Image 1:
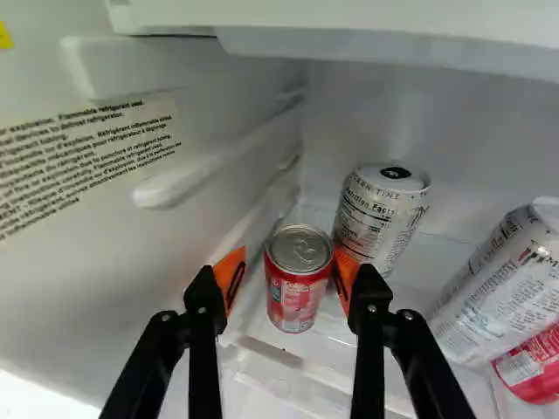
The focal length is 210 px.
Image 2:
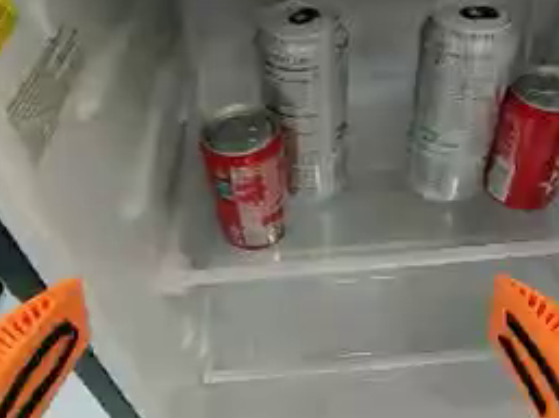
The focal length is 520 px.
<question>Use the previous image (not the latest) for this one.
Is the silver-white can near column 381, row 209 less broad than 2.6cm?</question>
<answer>Nope</answer>
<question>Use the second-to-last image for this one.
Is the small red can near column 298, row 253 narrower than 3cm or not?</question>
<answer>Nope</answer>
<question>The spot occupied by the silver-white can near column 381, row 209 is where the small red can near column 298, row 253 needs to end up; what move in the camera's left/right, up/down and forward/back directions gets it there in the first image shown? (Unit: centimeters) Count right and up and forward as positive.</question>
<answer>5.8, 3.4, -1.8</answer>
